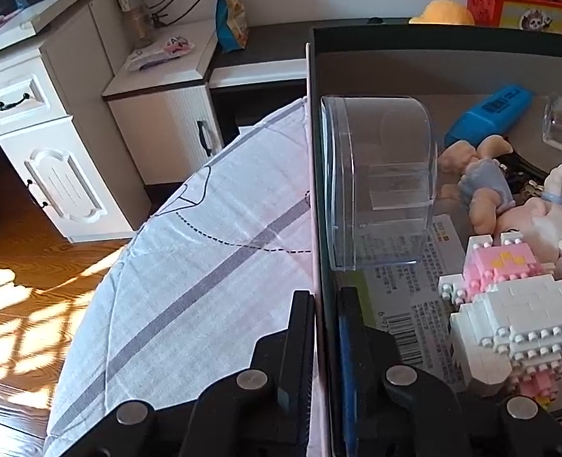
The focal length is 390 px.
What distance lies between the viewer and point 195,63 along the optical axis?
3.053 ft

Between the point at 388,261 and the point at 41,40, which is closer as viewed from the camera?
the point at 388,261

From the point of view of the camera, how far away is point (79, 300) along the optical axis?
105.9 centimetres

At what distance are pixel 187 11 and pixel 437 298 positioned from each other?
4.130 feet

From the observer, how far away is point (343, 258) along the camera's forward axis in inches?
4.96

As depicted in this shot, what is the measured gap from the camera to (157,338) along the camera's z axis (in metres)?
0.165

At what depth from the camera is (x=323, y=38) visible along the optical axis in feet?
0.742

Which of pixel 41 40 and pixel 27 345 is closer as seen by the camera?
pixel 41 40

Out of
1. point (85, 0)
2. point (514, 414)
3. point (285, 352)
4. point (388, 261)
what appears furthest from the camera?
point (85, 0)

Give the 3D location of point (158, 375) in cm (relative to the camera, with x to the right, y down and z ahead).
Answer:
(-5.3, 6.3, 15.4)

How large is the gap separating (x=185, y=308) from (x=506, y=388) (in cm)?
13.6

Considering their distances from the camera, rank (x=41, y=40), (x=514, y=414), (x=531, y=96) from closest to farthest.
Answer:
(x=514, y=414) < (x=531, y=96) < (x=41, y=40)

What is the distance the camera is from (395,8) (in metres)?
1.091

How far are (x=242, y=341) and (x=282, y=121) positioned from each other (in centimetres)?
15.5

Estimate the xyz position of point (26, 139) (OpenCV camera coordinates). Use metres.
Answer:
(-0.681, -0.218, 0.853)

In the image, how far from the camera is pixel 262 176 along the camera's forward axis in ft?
0.732

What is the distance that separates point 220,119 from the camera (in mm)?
1032

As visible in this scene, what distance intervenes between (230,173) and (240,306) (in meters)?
0.089

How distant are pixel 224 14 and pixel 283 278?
1001mm

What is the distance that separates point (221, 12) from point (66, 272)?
3.037 feet

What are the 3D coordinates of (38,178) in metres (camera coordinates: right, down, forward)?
(-0.702, -0.128, 0.962)

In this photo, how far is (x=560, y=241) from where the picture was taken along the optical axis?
11.4 centimetres

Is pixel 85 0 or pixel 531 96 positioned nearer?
pixel 531 96
